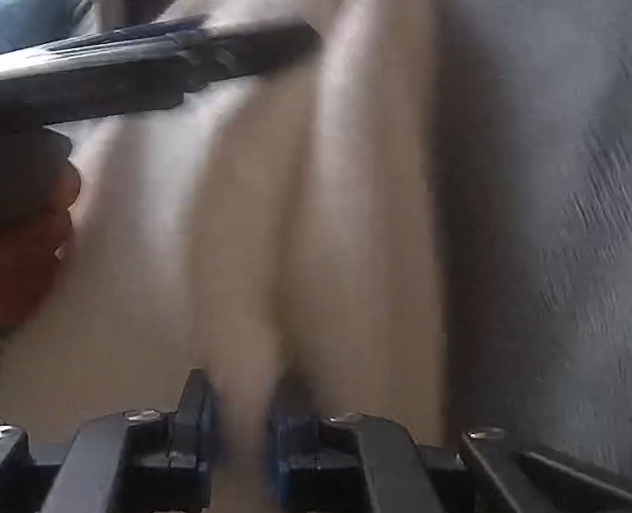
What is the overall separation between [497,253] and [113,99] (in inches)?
4.90

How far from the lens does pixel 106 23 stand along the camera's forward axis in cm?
64.8

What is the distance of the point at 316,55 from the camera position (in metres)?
0.213

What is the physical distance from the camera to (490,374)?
15.4cm

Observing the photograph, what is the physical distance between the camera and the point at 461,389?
0.158m

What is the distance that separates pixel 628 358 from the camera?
0.420 ft

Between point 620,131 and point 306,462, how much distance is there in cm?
12.1

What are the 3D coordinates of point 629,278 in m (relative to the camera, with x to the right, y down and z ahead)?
(0.072, 0.006, 0.137)

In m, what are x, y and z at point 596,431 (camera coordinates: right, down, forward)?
(0.060, 0.037, 0.126)

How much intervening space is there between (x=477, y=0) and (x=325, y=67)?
7.3cm

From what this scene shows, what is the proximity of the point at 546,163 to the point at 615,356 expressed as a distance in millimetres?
62

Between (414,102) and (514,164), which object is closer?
(514,164)

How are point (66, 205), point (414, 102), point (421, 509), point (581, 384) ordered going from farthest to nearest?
point (66, 205)
point (414, 102)
point (581, 384)
point (421, 509)

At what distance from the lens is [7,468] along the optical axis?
75 mm

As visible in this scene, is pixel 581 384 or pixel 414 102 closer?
pixel 581 384

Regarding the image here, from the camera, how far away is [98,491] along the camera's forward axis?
0.072m

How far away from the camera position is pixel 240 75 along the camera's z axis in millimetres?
209

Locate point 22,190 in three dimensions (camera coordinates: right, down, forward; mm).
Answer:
(-114, -26, 233)

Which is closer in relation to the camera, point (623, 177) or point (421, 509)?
point (421, 509)

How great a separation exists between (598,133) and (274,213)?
92mm

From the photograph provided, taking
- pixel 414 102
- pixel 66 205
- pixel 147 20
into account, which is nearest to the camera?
pixel 414 102

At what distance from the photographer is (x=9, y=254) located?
0.237 meters
